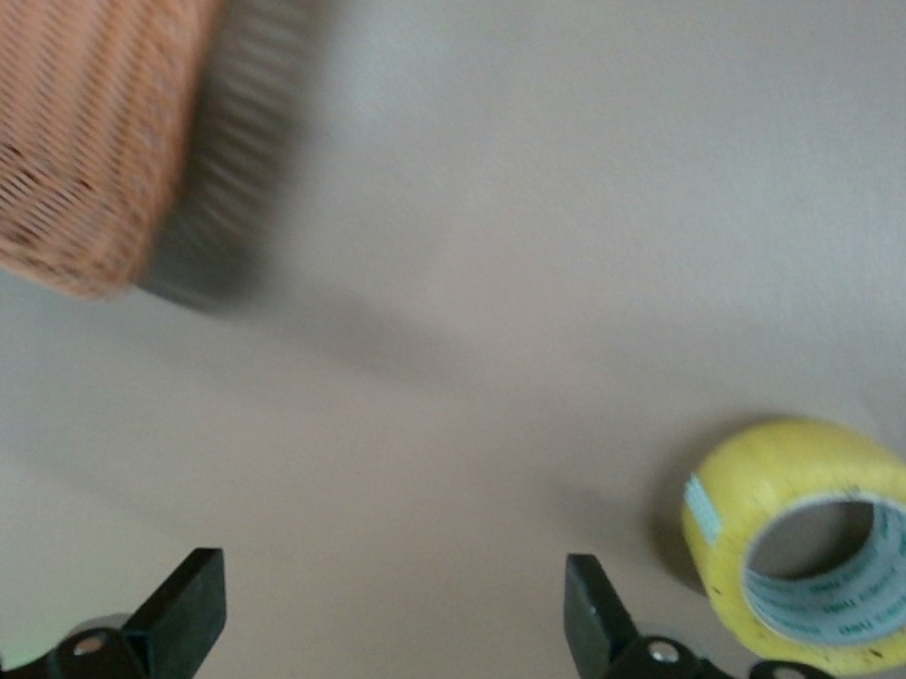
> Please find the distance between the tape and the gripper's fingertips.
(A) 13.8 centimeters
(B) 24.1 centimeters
(B) 24.1 centimeters
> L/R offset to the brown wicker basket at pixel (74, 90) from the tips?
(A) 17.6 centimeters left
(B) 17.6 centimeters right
(A) 17.6 centimeters left
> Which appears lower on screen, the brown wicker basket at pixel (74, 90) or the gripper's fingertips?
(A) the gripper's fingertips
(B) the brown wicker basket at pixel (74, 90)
(A) the gripper's fingertips
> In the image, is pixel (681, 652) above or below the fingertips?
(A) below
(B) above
(A) below
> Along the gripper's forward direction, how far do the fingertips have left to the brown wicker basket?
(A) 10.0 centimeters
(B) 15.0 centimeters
(B) 15.0 centimeters
